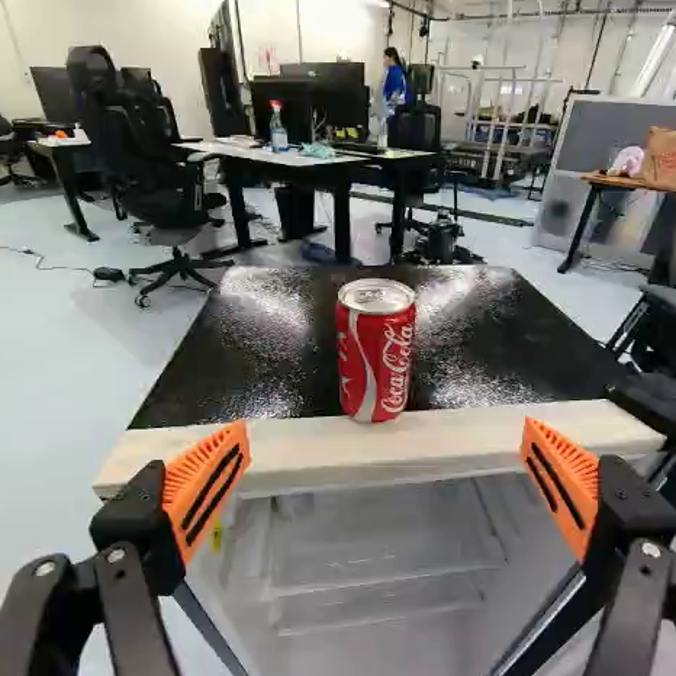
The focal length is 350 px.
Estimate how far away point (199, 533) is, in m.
0.135
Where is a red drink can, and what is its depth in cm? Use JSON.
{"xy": [376, 361], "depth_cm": 24.6}
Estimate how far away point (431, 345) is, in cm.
38.2
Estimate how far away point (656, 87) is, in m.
2.966
